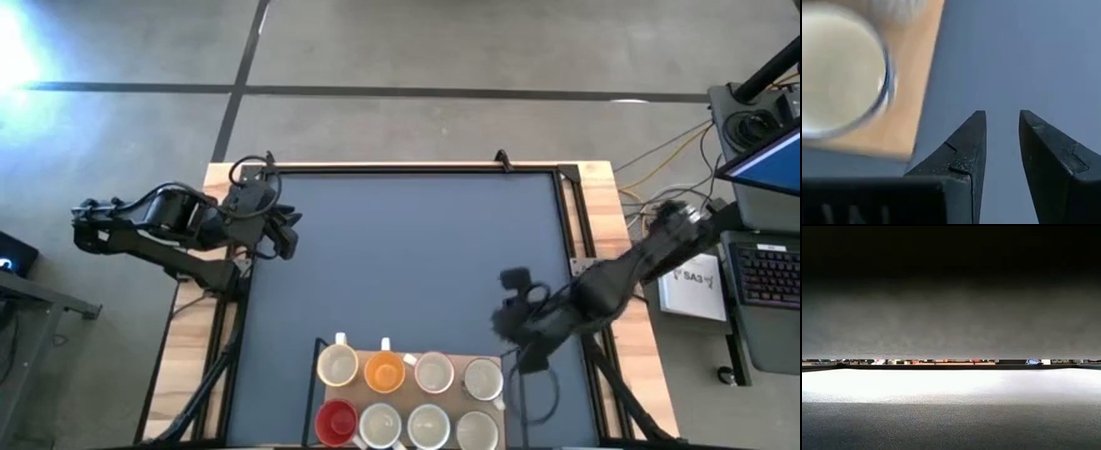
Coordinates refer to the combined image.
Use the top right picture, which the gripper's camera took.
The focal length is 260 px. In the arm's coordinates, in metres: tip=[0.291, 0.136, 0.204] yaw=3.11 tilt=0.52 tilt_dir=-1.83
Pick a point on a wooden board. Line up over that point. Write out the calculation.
Wooden board: at (920, 90)
Where the gripper would land: (969, 122)
Error right in the image ≈ -0.057 m
Error up in the image ≈ 0.034 m
Image right, in the arm's axes = (cos(yaw), sin(yaw)) = (cos(3.11), sin(3.11)) = (-1.000, 0.032)
Image up, in the arm's axes = (-sin(yaw), cos(yaw)) = (-0.032, -1.000)
Move = error right × image right + error up × image up = -0.057 × (-1.000, 0.032) + 0.034 × (-0.032, -1.000) = (0.056, -0.036) m
Goal = tip + move = (0.291, 0.136) + (0.056, -0.036) = (0.347, 0.100) m
Distance to move = √(0.056² + (-0.036)²) = 0.067 m
Already lined up (within 0.02 m)? 0.067 ≥ 0.02, so no
